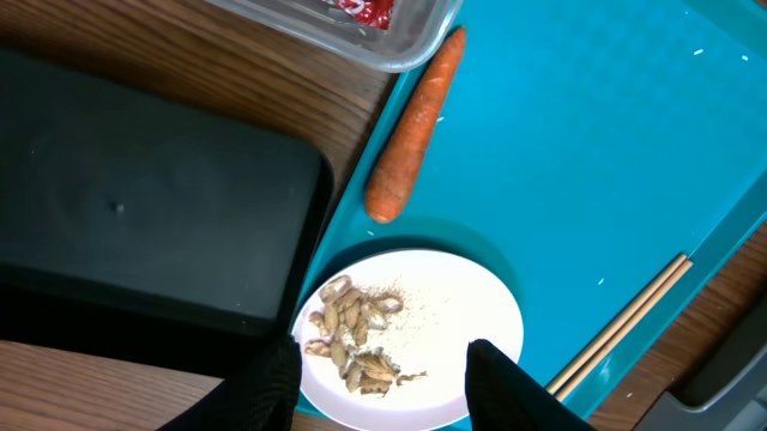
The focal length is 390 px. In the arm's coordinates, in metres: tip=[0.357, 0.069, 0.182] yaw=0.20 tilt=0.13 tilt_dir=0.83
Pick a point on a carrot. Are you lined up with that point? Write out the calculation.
Carrot: pixel (398, 168)
Spot straight below the gripper: (356, 169)
Gap right in the picture ~ 0.025 m
Gap up in the picture ~ 0.004 m
Picture right, in the arm's axes = (cos(yaw), sin(yaw)) = (cos(0.20), sin(0.20)) = (0.980, 0.199)
Picture up, in the arm's axes = (-sin(yaw), cos(yaw)) = (-0.199, 0.980)
Move = gap right * picture right + gap up * picture up = 0.025 * (0.980, 0.199) + 0.004 * (-0.199, 0.980) = (0.024, 0.009) m
Goal = tip + move = (0.357, 0.069) + (0.024, 0.009) = (0.381, 0.078) m
Distance to move = sqrt(0.024**2 + 0.009**2) = 0.026 m
Lined up (within 0.02 m)? 0.026 >= 0.02, so no
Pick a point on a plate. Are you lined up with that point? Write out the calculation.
Plate: pixel (461, 309)
Spot straight below the gripper: (356, 169)
Gap right in the picture ~ 0.082 m
Gap up in the picture ~ -0.118 m
Picture right, in the arm's axes = (cos(yaw), sin(yaw)) = (cos(0.20), sin(0.20)) = (0.980, 0.199)
Picture up, in the arm's axes = (-sin(yaw), cos(yaw)) = (-0.199, 0.980)
Move = gap right * picture right + gap up * picture up = 0.082 * (0.980, 0.199) + (-0.118) * (-0.199, 0.980) = (0.104, -0.099) m
Goal = tip + move = (0.357, 0.069) + (0.104, -0.099) = (0.461, -0.030) m
Distance to move = sqrt(0.104**2 + (-0.099)**2) = 0.144 m
Lined up (within 0.02 m)? 0.144 >= 0.02, so no
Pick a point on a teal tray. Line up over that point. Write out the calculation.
Teal tray: pixel (595, 167)
Spot straight below the gripper: (356, 169)
Gap right in the picture ~ 0.173 m
Gap up in the picture ~ -0.002 m
Picture right, in the arm's axes = (cos(yaw), sin(yaw)) = (cos(0.20), sin(0.20)) = (0.980, 0.199)
Picture up, in the arm's axes = (-sin(yaw), cos(yaw)) = (-0.199, 0.980)
Move = gap right * picture right + gap up * picture up = 0.173 * (0.980, 0.199) + (-0.002) * (-0.199, 0.980) = (0.170, 0.032) m
Goal = tip + move = (0.357, 0.069) + (0.170, 0.032) = (0.527, 0.101) m
Distance to move = sqrt(0.170**2 + 0.032**2) = 0.173 m
Lined up before moving (within 0.02 m)? 0.173 >= 0.02, so no
